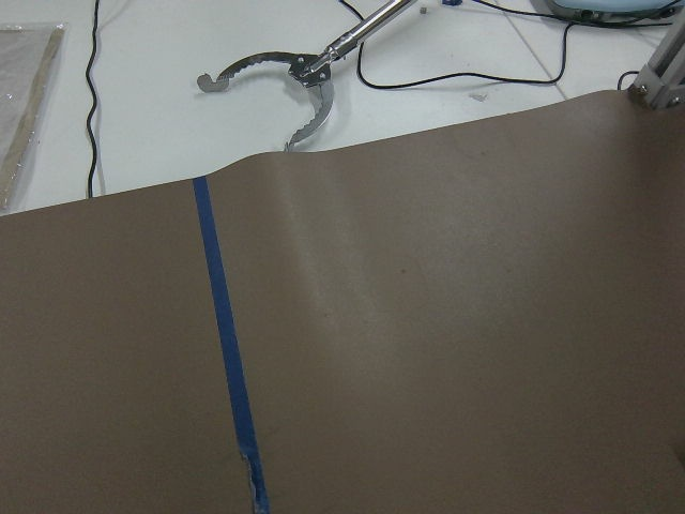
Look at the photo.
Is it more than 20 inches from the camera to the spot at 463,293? No.
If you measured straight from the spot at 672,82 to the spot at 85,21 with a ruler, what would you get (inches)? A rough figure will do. 25 inches.
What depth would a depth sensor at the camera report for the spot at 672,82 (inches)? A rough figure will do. 15 inches.
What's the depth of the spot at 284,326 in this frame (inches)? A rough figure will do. 12 inches.
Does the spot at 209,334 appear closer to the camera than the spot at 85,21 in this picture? Yes.
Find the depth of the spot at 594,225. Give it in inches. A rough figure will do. 14 inches.
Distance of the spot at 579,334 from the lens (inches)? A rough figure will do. 12 inches.
